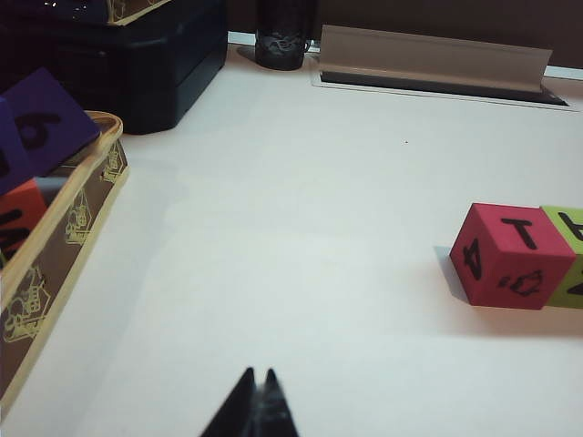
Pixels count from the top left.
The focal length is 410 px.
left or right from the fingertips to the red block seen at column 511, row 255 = right
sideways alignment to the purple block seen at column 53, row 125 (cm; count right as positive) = -15.3
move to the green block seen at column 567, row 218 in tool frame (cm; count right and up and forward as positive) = +19.3, -6.0, +18.9
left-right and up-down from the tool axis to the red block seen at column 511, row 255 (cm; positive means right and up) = +13.7, -6.3
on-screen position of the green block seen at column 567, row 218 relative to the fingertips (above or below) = above
